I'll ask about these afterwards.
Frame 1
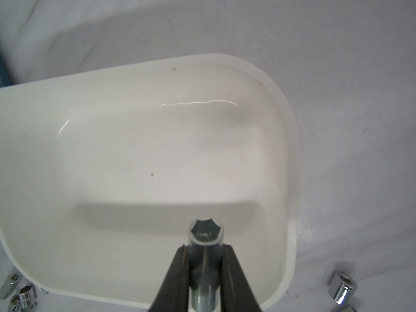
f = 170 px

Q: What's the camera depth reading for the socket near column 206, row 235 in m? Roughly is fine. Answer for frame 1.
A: 0.08
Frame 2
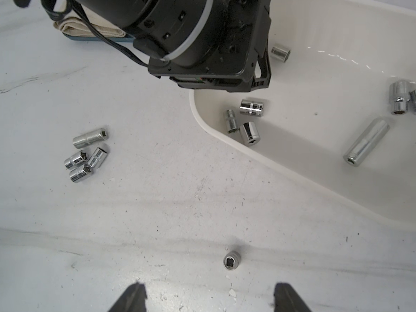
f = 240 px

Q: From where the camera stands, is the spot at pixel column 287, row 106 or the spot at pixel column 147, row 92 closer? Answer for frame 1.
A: spot at pixel column 287, row 106
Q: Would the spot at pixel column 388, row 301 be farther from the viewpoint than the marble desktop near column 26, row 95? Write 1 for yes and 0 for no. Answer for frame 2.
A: 0
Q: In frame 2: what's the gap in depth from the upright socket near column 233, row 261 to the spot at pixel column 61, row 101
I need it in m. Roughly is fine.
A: 0.15
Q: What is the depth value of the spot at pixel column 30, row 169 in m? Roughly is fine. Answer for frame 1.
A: 0.18
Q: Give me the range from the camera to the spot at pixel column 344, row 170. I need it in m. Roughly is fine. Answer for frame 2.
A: 0.25
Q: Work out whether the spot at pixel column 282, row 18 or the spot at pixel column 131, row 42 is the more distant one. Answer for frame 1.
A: spot at pixel column 131, row 42
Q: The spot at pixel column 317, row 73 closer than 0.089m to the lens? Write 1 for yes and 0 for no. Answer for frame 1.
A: 0
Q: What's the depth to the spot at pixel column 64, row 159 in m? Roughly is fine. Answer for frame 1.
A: 0.20
